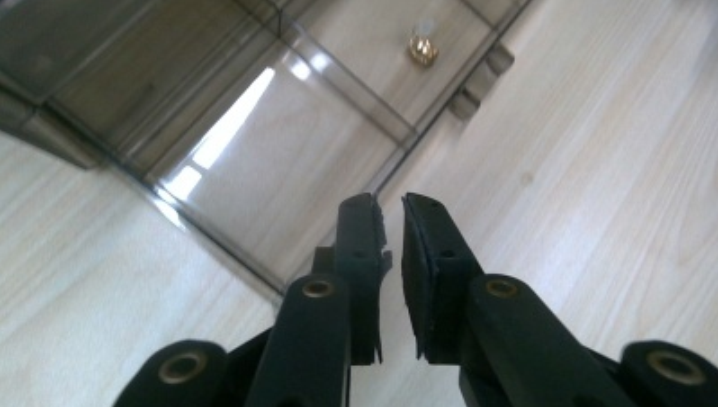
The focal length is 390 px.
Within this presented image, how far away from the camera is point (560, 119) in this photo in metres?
0.176

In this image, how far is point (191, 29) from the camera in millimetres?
148

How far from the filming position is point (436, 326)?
79 millimetres

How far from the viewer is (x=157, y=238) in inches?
5.40

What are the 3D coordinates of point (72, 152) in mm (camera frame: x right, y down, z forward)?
(-89, -16, 118)

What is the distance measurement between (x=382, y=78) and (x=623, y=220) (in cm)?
12.4

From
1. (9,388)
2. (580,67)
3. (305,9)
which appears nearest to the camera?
(9,388)

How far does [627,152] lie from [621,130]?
10 mm

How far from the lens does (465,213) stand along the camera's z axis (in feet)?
0.529

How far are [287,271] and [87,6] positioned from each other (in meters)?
0.098

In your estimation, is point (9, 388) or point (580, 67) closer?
point (9, 388)

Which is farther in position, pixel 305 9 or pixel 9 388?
pixel 305 9

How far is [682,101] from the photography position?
19.0 cm

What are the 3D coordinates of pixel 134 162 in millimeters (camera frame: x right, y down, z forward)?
(-81, -15, 138)

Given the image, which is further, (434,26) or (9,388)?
(434,26)

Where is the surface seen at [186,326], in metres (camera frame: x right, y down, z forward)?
(-0.061, 0.044, 0.136)

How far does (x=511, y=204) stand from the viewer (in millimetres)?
166

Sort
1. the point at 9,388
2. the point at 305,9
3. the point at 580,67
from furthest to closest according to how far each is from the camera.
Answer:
the point at 580,67 → the point at 305,9 → the point at 9,388

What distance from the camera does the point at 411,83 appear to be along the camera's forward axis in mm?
164

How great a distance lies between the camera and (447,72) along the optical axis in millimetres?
168

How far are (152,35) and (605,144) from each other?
19.7cm

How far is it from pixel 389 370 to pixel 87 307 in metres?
0.110

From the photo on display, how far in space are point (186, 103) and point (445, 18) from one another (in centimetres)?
11.5
